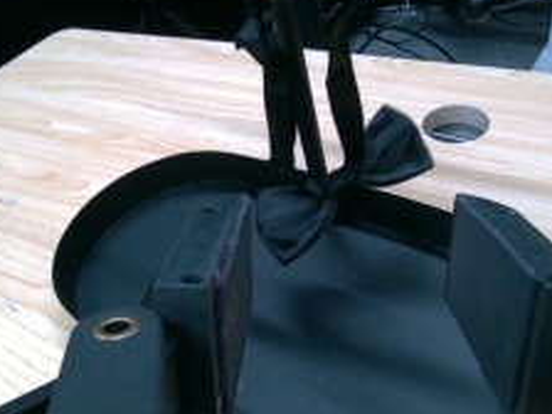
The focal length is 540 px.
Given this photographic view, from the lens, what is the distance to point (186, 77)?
0.548 metres

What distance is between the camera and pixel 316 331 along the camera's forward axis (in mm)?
293

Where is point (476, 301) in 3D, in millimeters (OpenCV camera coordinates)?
(35, 17, 91)

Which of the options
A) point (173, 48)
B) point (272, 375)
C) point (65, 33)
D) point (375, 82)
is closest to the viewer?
point (272, 375)

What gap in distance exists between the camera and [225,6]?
174.8cm

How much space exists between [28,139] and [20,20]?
0.864 m

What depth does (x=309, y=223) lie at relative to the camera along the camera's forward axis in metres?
0.288

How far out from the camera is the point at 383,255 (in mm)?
320

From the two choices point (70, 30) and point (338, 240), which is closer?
point (338, 240)

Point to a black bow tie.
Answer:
[336, 186]

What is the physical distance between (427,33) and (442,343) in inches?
66.36

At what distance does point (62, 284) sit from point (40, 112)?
284 mm

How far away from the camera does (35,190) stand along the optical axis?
45.8 cm

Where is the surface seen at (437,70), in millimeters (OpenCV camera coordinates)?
(141, -119, 460)

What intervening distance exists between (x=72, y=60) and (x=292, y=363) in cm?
49.8

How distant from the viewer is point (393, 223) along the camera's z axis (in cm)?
32.8

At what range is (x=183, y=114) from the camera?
49.6 centimetres

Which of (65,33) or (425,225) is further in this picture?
(65,33)
